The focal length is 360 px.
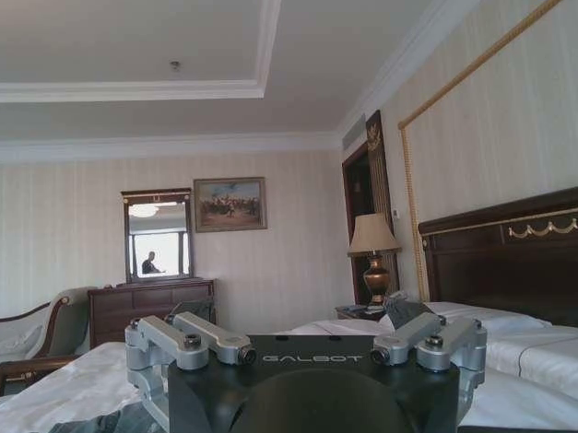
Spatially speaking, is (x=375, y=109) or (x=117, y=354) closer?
(x=117, y=354)

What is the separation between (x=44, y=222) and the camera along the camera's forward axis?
3728mm

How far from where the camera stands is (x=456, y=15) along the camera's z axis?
6.885 ft

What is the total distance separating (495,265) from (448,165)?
2.326ft

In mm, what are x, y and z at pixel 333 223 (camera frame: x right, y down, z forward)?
(512, 79, 4204)

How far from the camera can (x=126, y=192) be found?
12.499 ft

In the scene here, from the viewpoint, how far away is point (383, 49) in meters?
2.703

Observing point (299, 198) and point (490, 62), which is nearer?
point (490, 62)

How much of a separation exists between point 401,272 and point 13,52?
10.809 feet

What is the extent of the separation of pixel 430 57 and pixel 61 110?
3025mm

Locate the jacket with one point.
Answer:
(84, 428)

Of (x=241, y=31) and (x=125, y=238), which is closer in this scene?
(x=241, y=31)

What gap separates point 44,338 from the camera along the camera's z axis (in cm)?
294.4

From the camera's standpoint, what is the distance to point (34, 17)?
2.180 m

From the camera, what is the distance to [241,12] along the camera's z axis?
233.1 centimetres

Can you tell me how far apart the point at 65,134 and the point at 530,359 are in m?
4.166

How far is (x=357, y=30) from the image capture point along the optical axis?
2.453 meters

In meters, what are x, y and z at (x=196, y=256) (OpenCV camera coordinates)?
(-1.008, 0.438, 3.929)
